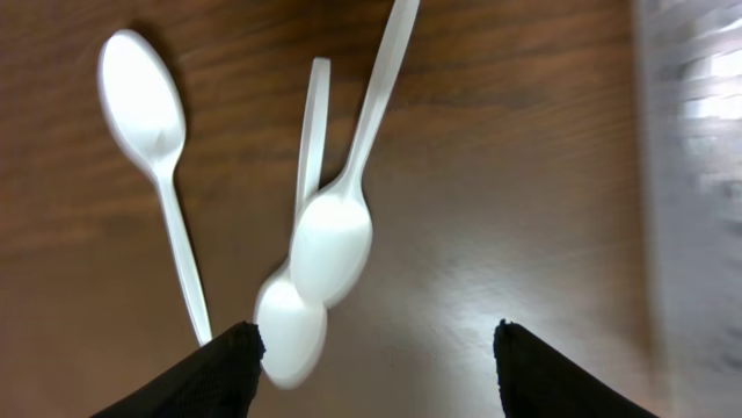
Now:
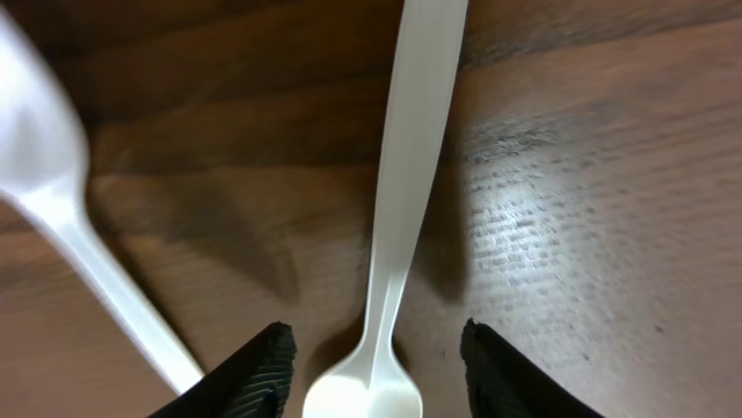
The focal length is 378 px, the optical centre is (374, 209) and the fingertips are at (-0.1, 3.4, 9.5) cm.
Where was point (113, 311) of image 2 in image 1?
[174, 255]
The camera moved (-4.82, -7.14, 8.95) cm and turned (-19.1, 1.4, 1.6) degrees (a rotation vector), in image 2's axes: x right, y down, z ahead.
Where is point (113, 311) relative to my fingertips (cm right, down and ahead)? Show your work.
Match in image 1: (174, 255)
Lens distortion: small
Without the rotation = (174, 255) rotated by (19.1, -1.4, -1.6) degrees = (159, 133)
Disparity in y = 133 - 311 = -178 px
Pixels from centre = 133 - 209 = -76 px
Depth = (focal length × move down - pixels from centre × move ahead) / disparity = (378 × (-7.14) - (-76) × 8.95) / (-178) = (-2698.92 - (-680.2)) / (-178) = -2018.72 / (-178) = 11.3 cm
Right of the camera = (x - centre x) × depth / focal length = (113 - 374) × 11.3 / 378 = -7.8 cm
Down from the camera = (y - centre y) × depth / focal length = (311 - 209) × 11.3 / 378 = 3.0 cm
Offset = (right, down, depth) - fingertips = (-7.8, 3.0, 11.3) - (-0.1, 3.4, 9.5) = (-7.7, -0.4, 1.8) cm
Between the fingers? no
